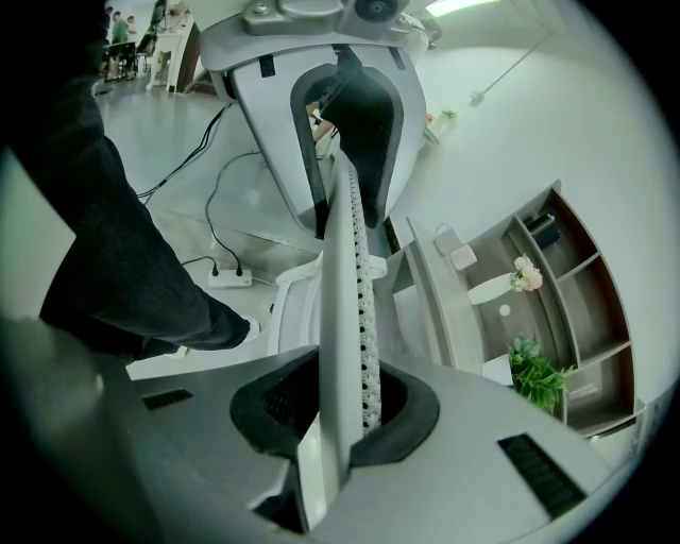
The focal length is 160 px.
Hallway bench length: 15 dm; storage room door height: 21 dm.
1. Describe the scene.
A fisheye view shows grey robot or gripper parts around a long, pale piece with a row of holes along it. A person's dark-clothed leg is on the left near cables on the floor, and a shelving unit with flowers and a green plant is on the right. A few people stand in the background at the upper left.
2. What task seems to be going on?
No clear task; the gripper isn't plainly handling anything
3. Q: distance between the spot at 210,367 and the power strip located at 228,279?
approx 42.5 cm
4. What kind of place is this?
An indoor room with a smooth, pale floor
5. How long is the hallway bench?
The hallway bench is 15 dm long.
